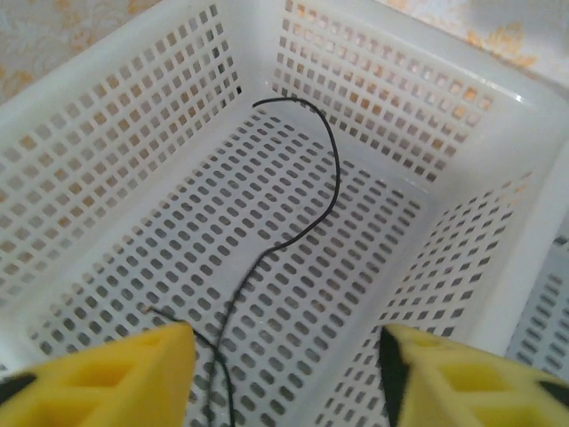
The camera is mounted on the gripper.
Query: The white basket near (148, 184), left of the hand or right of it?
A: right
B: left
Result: B
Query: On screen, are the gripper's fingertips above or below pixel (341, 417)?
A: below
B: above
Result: B
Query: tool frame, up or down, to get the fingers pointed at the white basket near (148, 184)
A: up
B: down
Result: B
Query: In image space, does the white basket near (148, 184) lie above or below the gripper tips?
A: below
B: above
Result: B
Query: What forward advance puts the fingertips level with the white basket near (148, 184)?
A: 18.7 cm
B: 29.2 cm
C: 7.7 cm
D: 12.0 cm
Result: A
